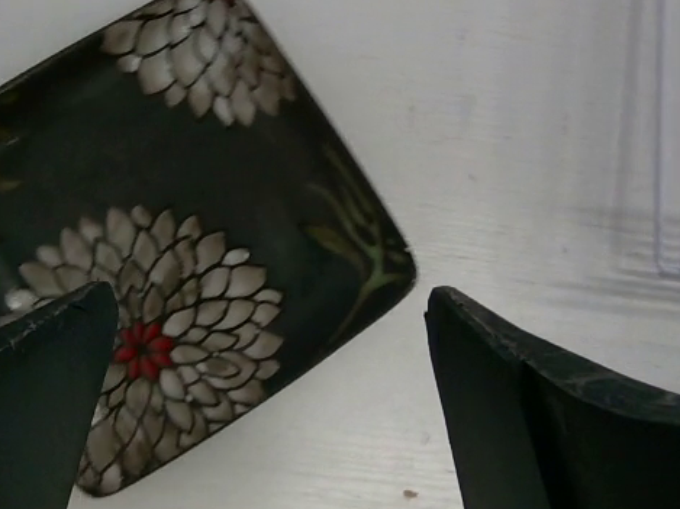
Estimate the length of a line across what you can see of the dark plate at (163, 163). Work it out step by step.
Actual size ≈ 19.2 cm
Opposite edges: (44, 61), (264, 397)
Apparent size = sqrt((264 - 44)^2 + (397 - 61)^2) = 402 px
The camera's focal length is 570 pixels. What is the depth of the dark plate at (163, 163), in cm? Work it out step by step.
Distance = focal length * actual size / apparent size = 570 * 19.2 / 402 = 27.2 cm
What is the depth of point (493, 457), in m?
0.10
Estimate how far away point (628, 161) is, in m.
0.32
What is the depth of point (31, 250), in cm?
27.6
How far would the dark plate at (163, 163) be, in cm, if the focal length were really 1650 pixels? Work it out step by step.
Distance = focal length * actual size / apparent size = 1650 * 19.2 / 402 = 78.8 cm
